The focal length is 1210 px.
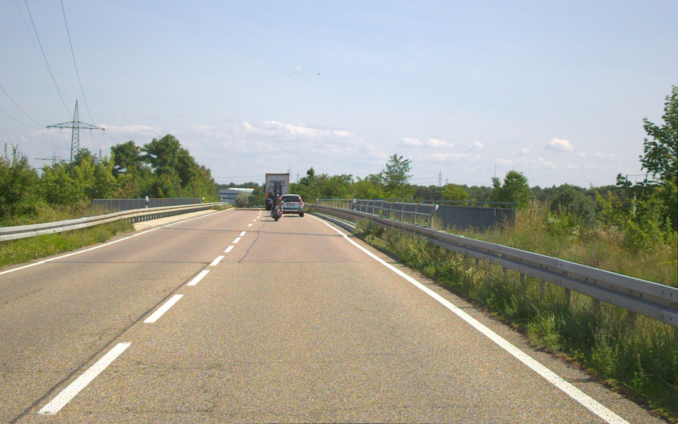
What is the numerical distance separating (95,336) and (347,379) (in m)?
4.12

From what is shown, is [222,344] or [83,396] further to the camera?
[222,344]

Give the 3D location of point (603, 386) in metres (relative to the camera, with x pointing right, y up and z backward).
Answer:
(2.13, -1.42, -9.65)

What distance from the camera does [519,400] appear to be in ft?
29.9

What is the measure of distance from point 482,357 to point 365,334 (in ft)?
6.96

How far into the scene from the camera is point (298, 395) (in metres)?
9.40

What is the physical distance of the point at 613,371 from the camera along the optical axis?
9.71m

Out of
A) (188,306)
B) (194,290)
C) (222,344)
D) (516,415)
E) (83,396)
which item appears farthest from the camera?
(194,290)

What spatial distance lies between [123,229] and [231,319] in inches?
1098

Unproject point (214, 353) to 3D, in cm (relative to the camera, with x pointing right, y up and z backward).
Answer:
(-119, -141, -1178)

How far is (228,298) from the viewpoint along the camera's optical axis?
1798 centimetres

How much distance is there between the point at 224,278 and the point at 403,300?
5505mm

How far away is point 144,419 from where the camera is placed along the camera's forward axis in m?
8.26

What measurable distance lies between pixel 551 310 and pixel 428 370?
316cm

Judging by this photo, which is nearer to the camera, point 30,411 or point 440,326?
point 30,411

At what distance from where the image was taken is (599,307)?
12.9 metres

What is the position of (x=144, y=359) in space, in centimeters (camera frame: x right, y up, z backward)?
(-180, -141, -1131)

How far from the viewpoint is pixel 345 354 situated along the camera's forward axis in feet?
38.4

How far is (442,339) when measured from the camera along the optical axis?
12.9 meters

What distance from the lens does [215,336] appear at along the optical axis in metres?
13.2

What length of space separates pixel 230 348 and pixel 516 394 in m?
3.68

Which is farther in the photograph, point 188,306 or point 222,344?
point 188,306

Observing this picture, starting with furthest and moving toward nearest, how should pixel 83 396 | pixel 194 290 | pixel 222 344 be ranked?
1. pixel 194 290
2. pixel 222 344
3. pixel 83 396
